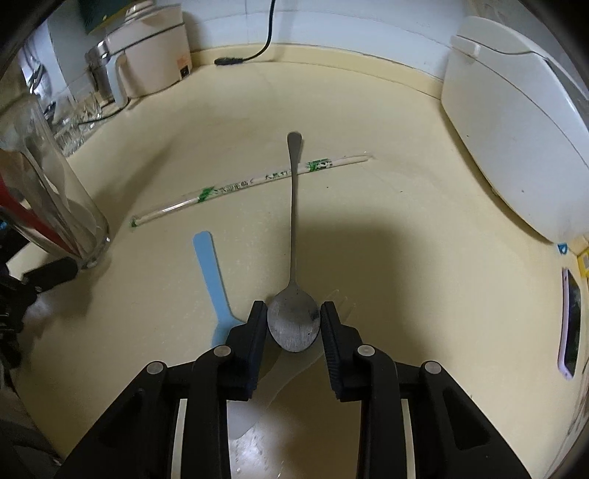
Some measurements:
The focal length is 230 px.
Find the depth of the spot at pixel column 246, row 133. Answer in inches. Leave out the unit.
9
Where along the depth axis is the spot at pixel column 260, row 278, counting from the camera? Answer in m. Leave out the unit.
0.15
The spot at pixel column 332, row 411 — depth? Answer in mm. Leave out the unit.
108
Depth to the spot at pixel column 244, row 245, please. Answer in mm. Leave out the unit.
158
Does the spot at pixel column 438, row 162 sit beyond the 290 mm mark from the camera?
No
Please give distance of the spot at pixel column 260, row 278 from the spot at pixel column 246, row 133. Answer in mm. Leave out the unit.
165
